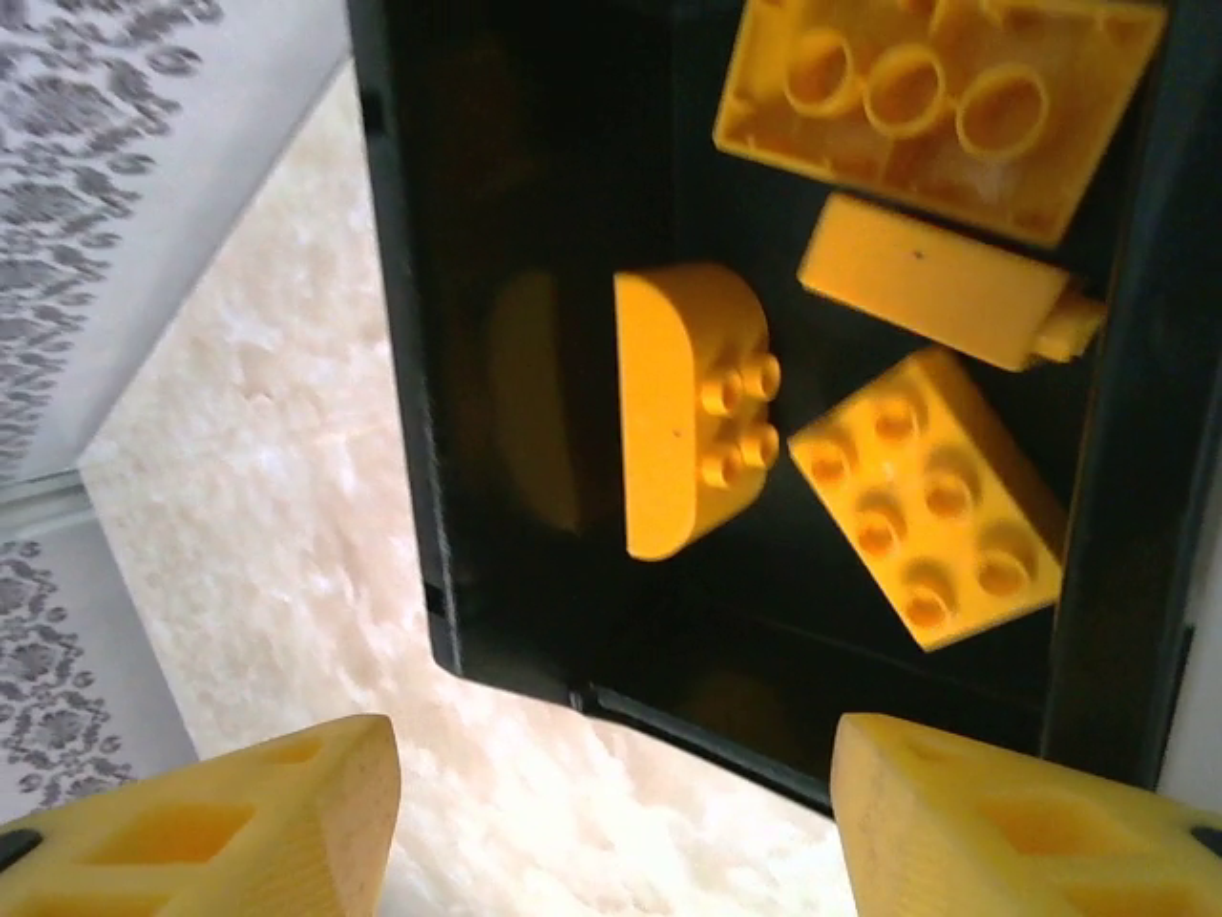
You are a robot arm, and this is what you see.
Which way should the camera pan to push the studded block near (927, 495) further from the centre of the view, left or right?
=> left
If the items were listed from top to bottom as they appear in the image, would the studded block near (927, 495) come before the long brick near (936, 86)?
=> no
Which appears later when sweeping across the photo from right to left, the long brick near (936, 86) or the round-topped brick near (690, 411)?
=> the round-topped brick
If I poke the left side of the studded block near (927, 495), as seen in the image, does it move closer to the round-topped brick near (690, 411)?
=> no
